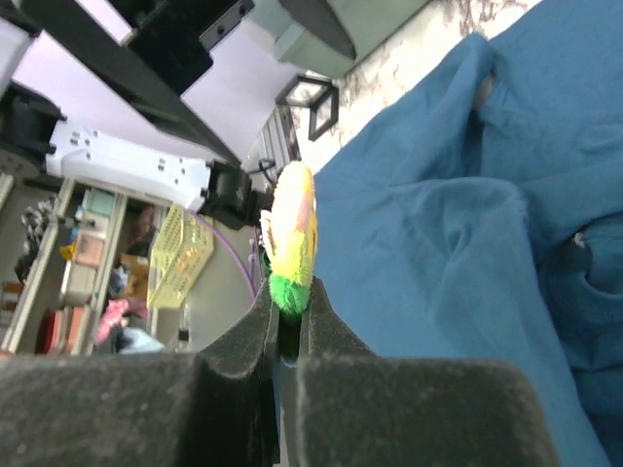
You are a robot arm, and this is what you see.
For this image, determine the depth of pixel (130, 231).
Close to 2.793 m.

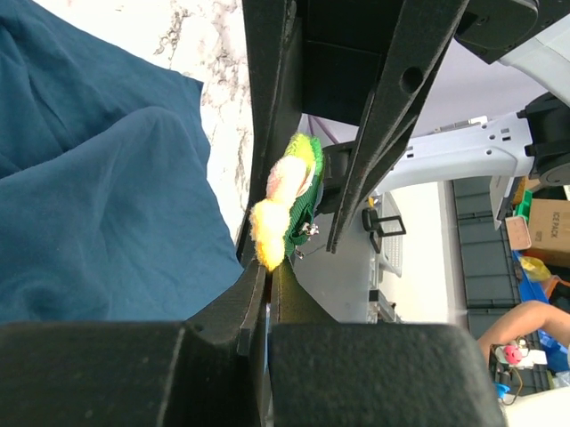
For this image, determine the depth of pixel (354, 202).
Close to 0.156 m.

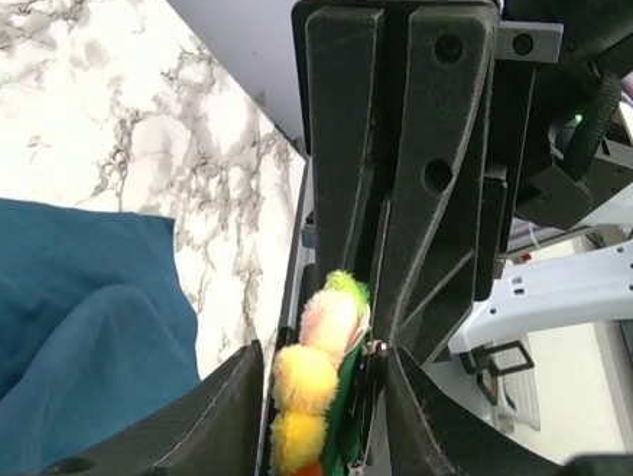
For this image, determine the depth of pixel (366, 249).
Close to 0.166 m.

